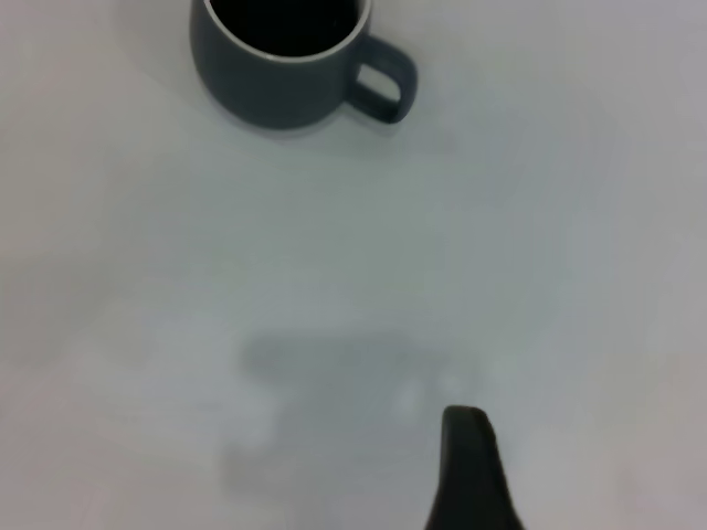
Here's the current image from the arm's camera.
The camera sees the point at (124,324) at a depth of 0.372 m.
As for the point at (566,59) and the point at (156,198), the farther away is the point at (566,59).
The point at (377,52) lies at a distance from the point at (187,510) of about 0.273 m.
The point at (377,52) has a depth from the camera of 0.381 m.
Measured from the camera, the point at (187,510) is 0.362 m away.
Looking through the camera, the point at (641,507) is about 0.413 m away.
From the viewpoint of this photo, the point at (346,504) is 0.379 m away.
